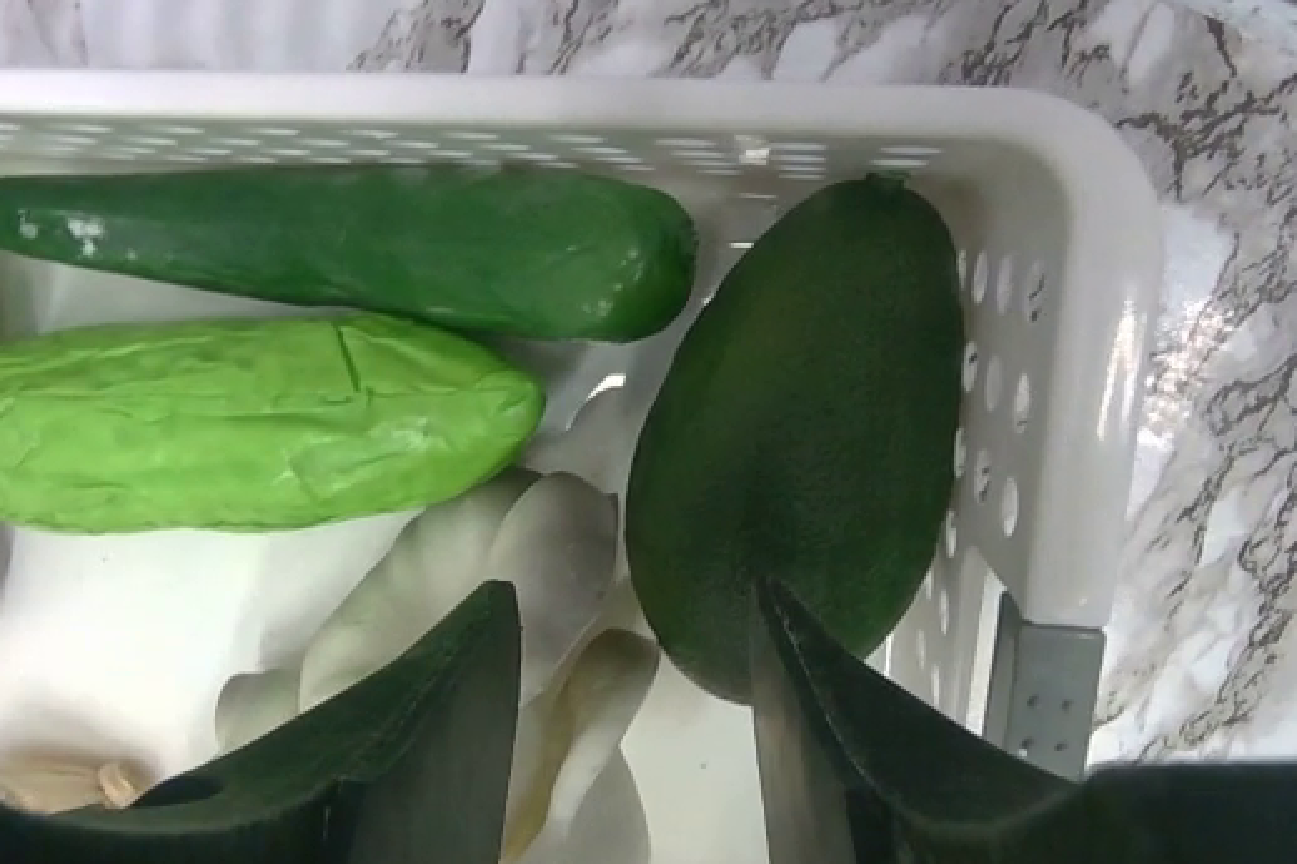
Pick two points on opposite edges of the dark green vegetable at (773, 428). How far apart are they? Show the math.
Real size ≈ 5.2 cm
Edge pixels: (658, 394), (951, 480)
Size in pixels = √((951 - 658)² + (480 - 394)²) = 305 px
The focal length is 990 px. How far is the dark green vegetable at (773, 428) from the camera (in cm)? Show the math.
Depth = focal length × real size / size in pixels = 990 × 5.2 / 305 = 16.9 cm
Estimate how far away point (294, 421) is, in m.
0.179
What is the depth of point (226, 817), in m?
0.065
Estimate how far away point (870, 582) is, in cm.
16.5
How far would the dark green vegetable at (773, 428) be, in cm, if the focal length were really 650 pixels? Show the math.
Depth = focal length × real size / size in pixels = 650 × 5.2 / 305 = 11.1 cm
